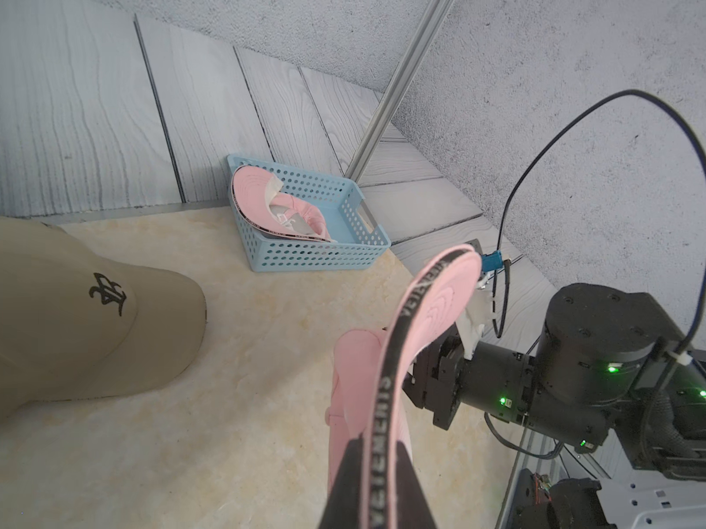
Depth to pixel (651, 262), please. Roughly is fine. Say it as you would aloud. twenty inches
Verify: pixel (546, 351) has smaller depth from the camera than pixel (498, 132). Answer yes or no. yes
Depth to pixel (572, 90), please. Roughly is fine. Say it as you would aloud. twenty-one inches
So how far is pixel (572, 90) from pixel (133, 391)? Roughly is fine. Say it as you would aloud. thirty-two inches
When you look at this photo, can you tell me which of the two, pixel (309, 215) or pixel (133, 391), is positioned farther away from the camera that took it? pixel (309, 215)
